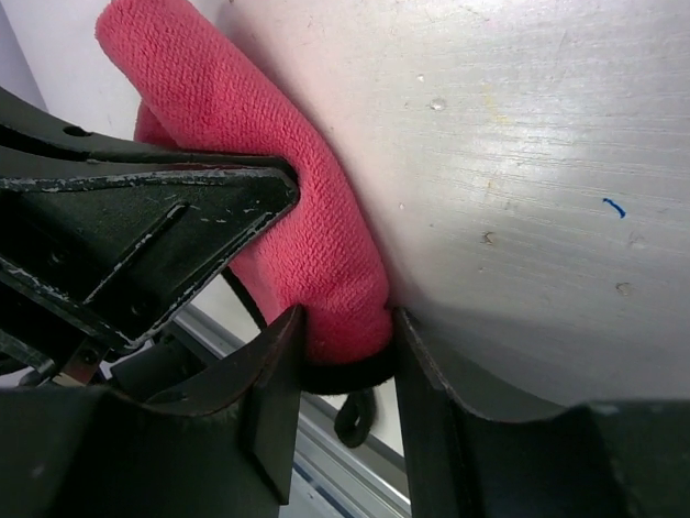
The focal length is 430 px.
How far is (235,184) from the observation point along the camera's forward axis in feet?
0.44

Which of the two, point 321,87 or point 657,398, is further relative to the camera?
point 321,87

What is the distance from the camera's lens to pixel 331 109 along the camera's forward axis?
0.455ft

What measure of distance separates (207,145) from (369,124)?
5.6 cm

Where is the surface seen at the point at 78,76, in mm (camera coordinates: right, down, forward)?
(-223, -153, 364)

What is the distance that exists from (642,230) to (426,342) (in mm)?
54

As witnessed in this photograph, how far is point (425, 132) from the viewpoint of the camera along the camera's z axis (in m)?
0.11

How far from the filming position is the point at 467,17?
93mm

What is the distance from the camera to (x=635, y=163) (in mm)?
80

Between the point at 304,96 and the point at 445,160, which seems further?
the point at 304,96

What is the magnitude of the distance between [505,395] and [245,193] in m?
0.10

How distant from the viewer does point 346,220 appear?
13.7 centimetres

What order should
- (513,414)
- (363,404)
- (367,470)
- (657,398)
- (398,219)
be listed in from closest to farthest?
(513,414), (657,398), (398,219), (363,404), (367,470)

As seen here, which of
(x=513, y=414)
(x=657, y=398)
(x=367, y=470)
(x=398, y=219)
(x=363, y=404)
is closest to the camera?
(x=513, y=414)

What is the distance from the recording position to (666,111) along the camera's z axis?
0.240 feet

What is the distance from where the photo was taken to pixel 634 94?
0.08 meters

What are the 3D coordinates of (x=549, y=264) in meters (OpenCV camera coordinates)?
(0.049, 0.001, 0.101)

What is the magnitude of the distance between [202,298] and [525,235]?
0.28 metres

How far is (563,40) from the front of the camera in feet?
0.27

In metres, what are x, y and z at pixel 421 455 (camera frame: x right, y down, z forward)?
(0.017, 0.043, 0.094)

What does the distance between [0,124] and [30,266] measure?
47 millimetres

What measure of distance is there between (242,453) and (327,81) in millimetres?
109

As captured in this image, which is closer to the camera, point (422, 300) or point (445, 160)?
point (445, 160)
